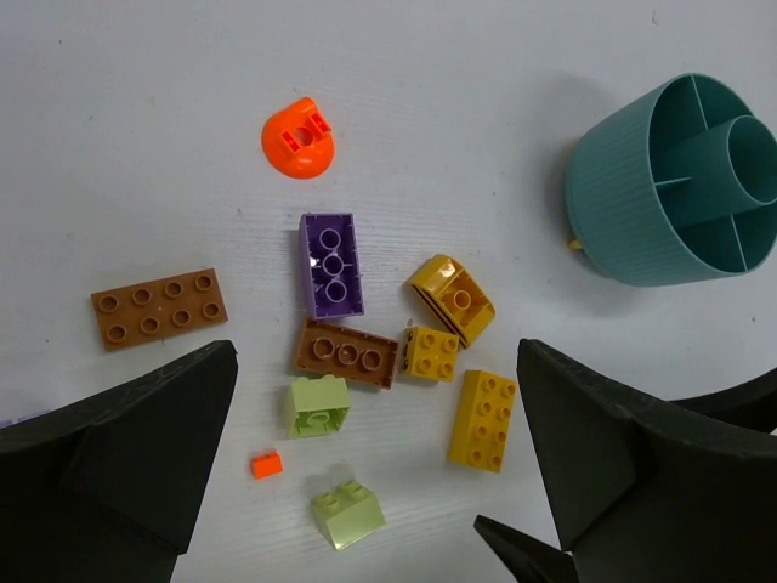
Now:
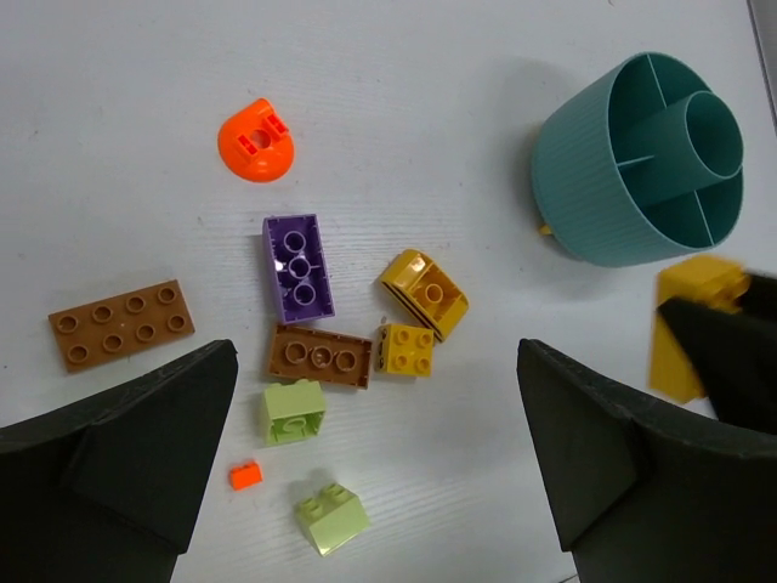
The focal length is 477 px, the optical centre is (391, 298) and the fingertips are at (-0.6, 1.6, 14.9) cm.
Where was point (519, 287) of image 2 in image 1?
[545, 299]
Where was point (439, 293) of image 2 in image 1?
[467, 300]
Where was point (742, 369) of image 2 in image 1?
out of view
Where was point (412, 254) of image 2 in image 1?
[442, 259]
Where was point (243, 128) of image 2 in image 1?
[287, 125]
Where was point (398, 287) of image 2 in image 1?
[427, 291]
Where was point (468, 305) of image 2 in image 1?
[494, 313]
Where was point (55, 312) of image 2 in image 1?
[97, 292]
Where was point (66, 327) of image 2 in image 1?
[106, 307]
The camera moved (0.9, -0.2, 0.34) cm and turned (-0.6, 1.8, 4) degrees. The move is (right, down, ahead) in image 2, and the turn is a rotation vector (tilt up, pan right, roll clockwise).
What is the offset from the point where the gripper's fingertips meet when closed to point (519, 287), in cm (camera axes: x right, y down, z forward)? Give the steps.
In image 1: (545, 299)
Lens distortion: small
Corrected for the turn = (545, 299) rotated by (0.6, -1.8, -4) degrees = (528, 284)
Parallax in x = 528 - 519 = 9 px, too small to triangulate
Estimated depth ≈ 37.7 cm
Right of the camera = (x - centre x) × depth / focal length = (519 - 391) × 37.7 / 477 = 10.1 cm
Down from the camera = (y - centre y) × depth / focal length = (287 - 298) × 37.7 / 477 = -0.9 cm
Offset = (right, down, depth) - fingertips = (10.1, -0.9, 37.7) - (-0.6, 1.6, 14.9) = (10.7, -2.5, 22.8) cm
Between the fingers? no
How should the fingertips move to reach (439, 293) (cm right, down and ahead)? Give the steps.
In image 1: (467, 300)
Lens distortion: small
Corrected for the turn = (467, 300) rotated by (0.6, -1.8, -4) degrees = (452, 290)
Parallax in x = 452 - 439 = 13 px
Pixels from centre = 452 - 391 = 61 px
Depth = (focal length × move right - pixels from centre × move ahead) / parallax = (477 × 0.9 - 61 × 0.34) / 13 = (429.3 - 20.74) / 13 = 408.56 / 13 = 31.4 cm
Right of the camera = (x - centre x) × depth / focal length = (439 - 391) × 31.4 / 477 = 3.2 cm
Down from the camera = (y - centre y) × depth / focal length = (293 - 298) × 31.4 / 477 = -0.3 cm
Offset = (right, down, depth) - fingertips = (3.2, -0.3, 31.4) - (-0.6, 1.6, 14.9) = (3.8, -1.9, 16.5) cm
Between the fingers? no
